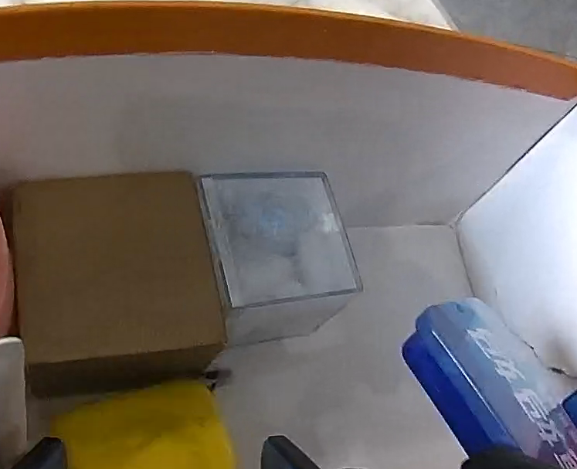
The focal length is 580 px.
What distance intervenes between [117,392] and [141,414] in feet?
0.04

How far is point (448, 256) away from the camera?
10.04 inches

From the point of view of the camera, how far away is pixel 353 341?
22.4 centimetres

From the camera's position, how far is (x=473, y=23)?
1210 mm

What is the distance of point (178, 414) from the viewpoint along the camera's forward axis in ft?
0.54

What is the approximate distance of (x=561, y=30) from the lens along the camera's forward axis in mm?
1401

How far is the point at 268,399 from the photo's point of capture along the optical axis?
0.657 ft

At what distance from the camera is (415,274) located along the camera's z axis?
0.809 feet

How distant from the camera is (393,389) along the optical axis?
8.70 inches

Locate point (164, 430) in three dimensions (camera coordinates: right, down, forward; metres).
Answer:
(-0.036, 0.058, 0.160)

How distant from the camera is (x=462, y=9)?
4.011 feet

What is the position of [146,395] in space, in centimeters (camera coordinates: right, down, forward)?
(-4.3, 4.9, 16.6)

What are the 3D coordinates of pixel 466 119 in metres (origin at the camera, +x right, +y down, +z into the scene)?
(0.063, -0.041, 0.194)
